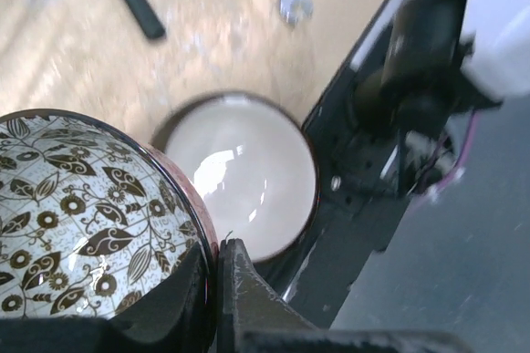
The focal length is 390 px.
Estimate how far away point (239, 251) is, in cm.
12.8
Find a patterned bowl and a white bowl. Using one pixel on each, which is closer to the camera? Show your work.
Patterned bowl: pixel (69, 216), depth ≈ 17.5 cm
White bowl: pixel (236, 146), depth ≈ 28.7 cm
Comparison: 17.5 < 28.7
Closer: patterned bowl
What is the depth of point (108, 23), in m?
0.332
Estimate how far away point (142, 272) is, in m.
0.180
